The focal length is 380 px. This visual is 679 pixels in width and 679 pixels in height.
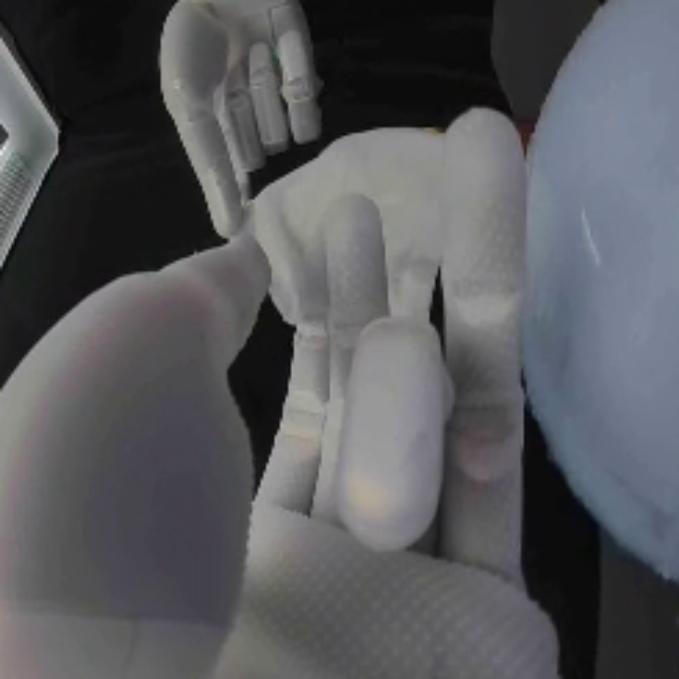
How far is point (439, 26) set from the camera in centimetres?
86.4

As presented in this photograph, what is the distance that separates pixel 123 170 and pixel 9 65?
64.0 centimetres

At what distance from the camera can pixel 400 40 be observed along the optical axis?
0.89 m

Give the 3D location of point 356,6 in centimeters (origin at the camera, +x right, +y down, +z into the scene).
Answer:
(8.3, -68.9, 85.4)

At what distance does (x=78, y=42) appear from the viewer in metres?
0.91

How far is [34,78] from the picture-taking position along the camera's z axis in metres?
0.98

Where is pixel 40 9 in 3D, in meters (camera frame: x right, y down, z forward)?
(-0.934, -0.922, 0.792)

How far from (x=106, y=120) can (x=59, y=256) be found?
0.51 metres

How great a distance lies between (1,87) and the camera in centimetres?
85.1

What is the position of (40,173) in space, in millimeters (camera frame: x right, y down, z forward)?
(-1124, -536, 1076)

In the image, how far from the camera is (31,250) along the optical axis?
0.95 metres

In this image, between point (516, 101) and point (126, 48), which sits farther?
point (126, 48)

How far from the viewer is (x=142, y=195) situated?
94.1 cm

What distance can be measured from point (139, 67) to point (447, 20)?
967 mm

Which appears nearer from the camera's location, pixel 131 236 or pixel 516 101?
pixel 516 101

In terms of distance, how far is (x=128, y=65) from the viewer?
1.00 metres

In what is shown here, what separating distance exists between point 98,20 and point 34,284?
0.73 meters

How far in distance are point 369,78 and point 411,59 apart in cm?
12.0

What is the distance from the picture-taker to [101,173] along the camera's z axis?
1.02 m

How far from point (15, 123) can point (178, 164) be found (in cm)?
75.6
